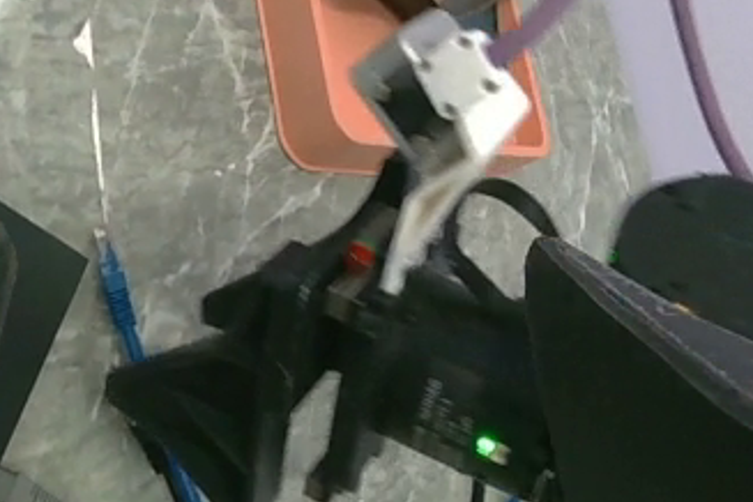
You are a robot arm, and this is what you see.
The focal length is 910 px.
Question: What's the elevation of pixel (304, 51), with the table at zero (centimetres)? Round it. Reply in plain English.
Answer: Measured up from the table, pixel (304, 51) is at 3 centimetres.

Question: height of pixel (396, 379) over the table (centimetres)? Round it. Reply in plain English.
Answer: Relative to the table, the height of pixel (396, 379) is 14 centimetres.

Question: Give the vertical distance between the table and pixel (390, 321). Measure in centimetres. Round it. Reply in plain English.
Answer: Measured up from the table, pixel (390, 321) is at 15 centimetres.

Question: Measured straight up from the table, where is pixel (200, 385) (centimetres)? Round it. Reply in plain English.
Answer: Measured up from the table, pixel (200, 385) is at 8 centimetres.

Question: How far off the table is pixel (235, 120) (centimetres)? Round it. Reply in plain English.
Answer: Pixel (235, 120) is 0 centimetres above the table.

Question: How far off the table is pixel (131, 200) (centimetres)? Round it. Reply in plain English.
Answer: Pixel (131, 200) is 0 centimetres above the table.

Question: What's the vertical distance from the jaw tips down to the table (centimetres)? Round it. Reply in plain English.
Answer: The tool tip's height over the table is 22 centimetres.

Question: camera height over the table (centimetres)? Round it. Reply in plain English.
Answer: The lens's height over the table is 32 centimetres.

